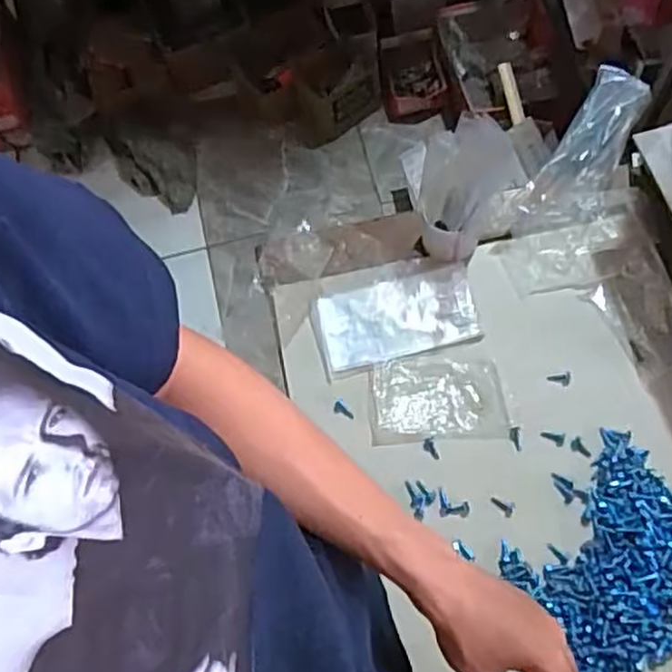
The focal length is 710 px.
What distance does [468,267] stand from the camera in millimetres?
733

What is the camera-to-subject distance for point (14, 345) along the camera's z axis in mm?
220

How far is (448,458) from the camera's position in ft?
2.179

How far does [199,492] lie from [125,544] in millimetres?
48

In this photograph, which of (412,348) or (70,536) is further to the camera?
(412,348)

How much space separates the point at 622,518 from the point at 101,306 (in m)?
0.498

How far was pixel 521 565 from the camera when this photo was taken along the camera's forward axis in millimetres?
621

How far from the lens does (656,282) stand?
0.670 meters

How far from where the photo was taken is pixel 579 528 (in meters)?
0.627

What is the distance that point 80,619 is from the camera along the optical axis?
22.8cm

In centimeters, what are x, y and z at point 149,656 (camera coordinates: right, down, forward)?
(-6.5, 11.3, 25.9)

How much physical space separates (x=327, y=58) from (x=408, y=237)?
1.060 meters

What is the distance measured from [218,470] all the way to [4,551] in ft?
0.372

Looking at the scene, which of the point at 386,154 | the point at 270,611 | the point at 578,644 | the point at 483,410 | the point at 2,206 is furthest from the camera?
the point at 386,154

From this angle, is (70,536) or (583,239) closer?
(70,536)

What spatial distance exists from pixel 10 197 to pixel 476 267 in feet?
1.712

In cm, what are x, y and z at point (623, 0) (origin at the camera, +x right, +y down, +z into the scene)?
(56.8, -66.2, 134.8)

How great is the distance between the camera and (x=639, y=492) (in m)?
0.626

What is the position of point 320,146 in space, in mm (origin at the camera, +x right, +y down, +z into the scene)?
(-33, -453, 1701)

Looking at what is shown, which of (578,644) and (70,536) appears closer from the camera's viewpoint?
(70,536)

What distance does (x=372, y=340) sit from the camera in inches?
28.02

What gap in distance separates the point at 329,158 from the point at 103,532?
1.510 meters

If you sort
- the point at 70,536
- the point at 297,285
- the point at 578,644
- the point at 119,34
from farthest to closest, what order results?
the point at 119,34
the point at 297,285
the point at 578,644
the point at 70,536
